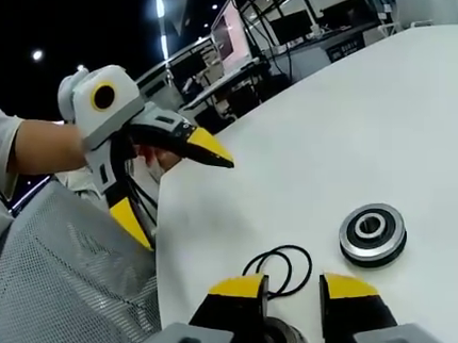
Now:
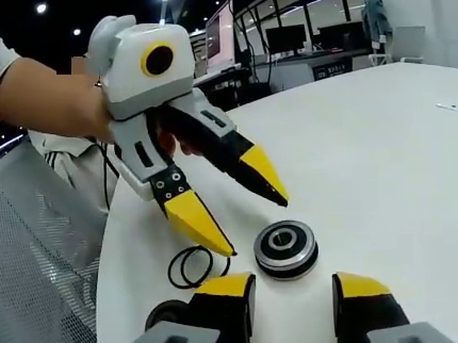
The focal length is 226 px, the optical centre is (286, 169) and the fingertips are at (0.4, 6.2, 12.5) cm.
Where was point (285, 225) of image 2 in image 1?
[371, 209]
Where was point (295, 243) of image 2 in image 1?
[385, 228]
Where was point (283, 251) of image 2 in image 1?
[373, 239]
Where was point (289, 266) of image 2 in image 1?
[380, 255]
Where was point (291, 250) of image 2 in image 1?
[381, 237]
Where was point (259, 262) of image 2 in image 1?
[346, 254]
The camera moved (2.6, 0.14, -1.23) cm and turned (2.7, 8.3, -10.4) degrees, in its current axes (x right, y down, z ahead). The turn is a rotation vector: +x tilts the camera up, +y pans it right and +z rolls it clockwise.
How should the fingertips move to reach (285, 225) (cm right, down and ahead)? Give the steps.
In image 1: (371, 209)
Lens distortion: too large to triangulate
Depth by eye ~ 15.8 cm
Right of the camera = (x - centre x) * depth / focal length = (285 - 286) * 15.8 / 226 = -0.1 cm
Down from the camera = (y - centre y) * depth / focal length = (225 - 169) * 15.8 / 226 = 3.9 cm
From the fingertips = (right, down, depth) - fingertips = (-0.1, 3.9, 15.8) - (0.4, 6.2, 12.5) = (-0.5, -2.3, 3.3) cm
Would closing now pinch that exact spot? no
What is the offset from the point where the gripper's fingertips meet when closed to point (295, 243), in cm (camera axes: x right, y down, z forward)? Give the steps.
In image 1: (385, 228)
Lens distortion: too large to triangulate
Depth by eye ~ 14.1 cm
Right of the camera ~ 0.6 cm
Down from the camera ~ 4.8 cm
From the fingertips = (right, down, depth) - fingertips = (0.6, 4.8, 14.1) - (0.4, 6.2, 12.5) = (0.2, -1.4, 1.6) cm
Would closing now pinch that exact spot? no
